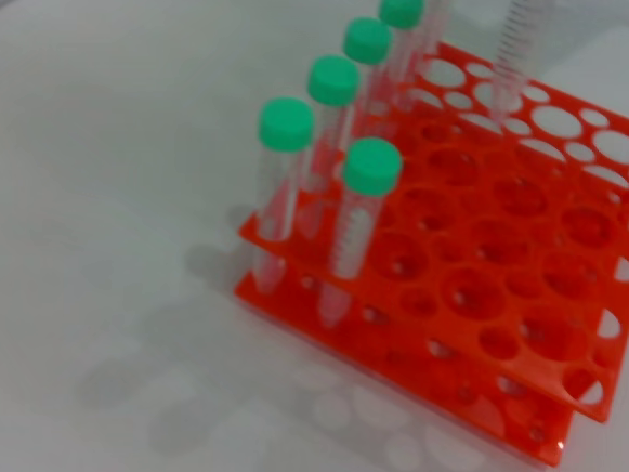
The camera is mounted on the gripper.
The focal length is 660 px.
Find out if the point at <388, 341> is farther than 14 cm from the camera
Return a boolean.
true

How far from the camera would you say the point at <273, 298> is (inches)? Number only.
12.6

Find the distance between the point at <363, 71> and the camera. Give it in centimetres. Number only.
30.0

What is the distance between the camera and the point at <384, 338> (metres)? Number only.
0.315

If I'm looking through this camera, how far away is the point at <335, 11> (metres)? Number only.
0.515

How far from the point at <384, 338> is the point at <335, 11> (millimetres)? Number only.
300

